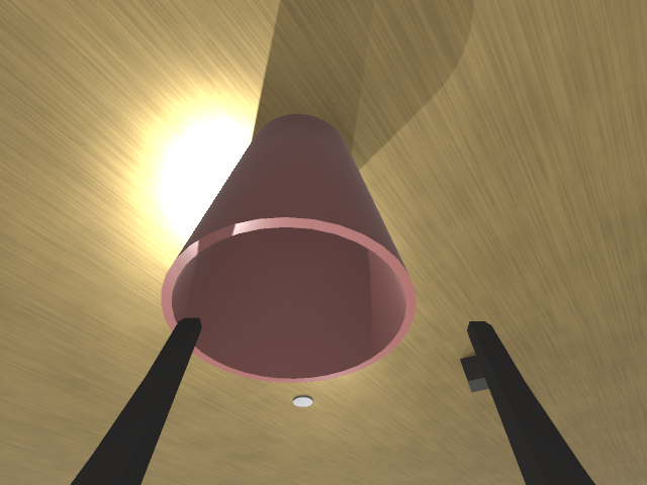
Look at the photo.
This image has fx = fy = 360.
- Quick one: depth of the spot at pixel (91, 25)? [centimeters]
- ~14.7 cm
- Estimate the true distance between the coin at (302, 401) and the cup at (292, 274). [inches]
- ~9.1 in
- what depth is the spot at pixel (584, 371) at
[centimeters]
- ~33.3 cm
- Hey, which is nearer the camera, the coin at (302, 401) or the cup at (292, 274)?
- The cup
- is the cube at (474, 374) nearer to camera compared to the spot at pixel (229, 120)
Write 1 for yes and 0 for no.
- 0
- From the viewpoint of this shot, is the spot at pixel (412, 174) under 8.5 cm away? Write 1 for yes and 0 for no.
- 0
